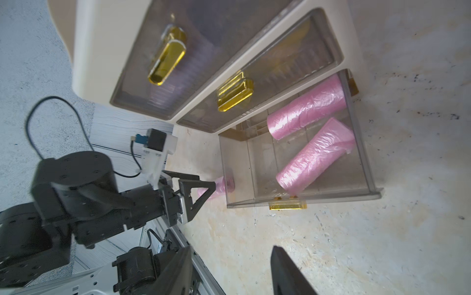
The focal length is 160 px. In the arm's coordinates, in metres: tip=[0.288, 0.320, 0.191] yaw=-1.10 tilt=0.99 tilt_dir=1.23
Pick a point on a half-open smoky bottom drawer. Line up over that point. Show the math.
Half-open smoky bottom drawer: at (255, 156)
Spot straight below the gripper: (330, 217)
Offset right in the image ≈ -0.118 m
Offset up in the image ≈ 0.090 m
Image right, in the arm's axes = (cos(yaw), sin(yaw)) = (cos(-1.10), sin(-1.10)) = (0.454, -0.891)
Image up, in the arm's axes = (-sin(yaw), cos(yaw)) = (0.891, 0.454)
Move = offset right * image right + offset up * image up = -0.118 * (0.454, -0.891) + 0.090 * (0.891, 0.454) = (0.027, 0.146) m
Goal = tip + move = (0.288, 0.320) + (0.027, 0.146) = (0.315, 0.466) m
Distance to move = sqrt(0.027^2 + 0.146^2) = 0.148 m
Lined up already (within 0.02 m)? 0.148 >= 0.02, so no
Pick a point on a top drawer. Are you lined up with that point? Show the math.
Top drawer: at (219, 26)
Spot straight below the gripper: (330, 217)
Offset right in the image ≈ 0.001 m
Offset up in the image ≈ 0.131 m
Image right, in the arm's axes = (cos(yaw), sin(yaw)) = (cos(-1.10), sin(-1.10)) = (0.454, -0.891)
Image up, in the arm's axes = (-sin(yaw), cos(yaw)) = (0.891, 0.454)
Move = offset right * image right + offset up * image up = 0.001 * (0.454, -0.891) + 0.131 * (0.891, 0.454) = (0.117, 0.059) m
Goal = tip + move = (0.288, 0.320) + (0.117, 0.059) = (0.405, 0.379) m
Distance to move = sqrt(0.117^2 + 0.059^2) = 0.131 m
Lined up (within 0.02 m)? 0.131 >= 0.02, so no
